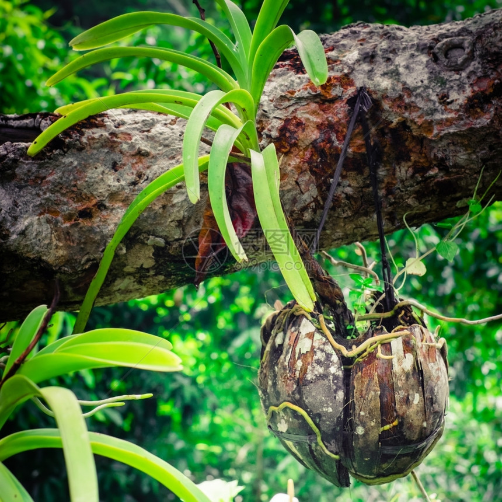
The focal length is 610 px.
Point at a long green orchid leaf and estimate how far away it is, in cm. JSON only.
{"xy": [116, 103], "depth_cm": 63.0}
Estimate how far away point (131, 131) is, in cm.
73.6
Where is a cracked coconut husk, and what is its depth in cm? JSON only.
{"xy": [354, 393], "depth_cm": 57.9}
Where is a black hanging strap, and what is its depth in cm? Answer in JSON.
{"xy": [372, 166], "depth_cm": 68.1}
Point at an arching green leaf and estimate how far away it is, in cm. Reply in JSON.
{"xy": [148, 52], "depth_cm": 63.4}
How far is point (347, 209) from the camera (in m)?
0.730
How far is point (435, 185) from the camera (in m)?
0.729
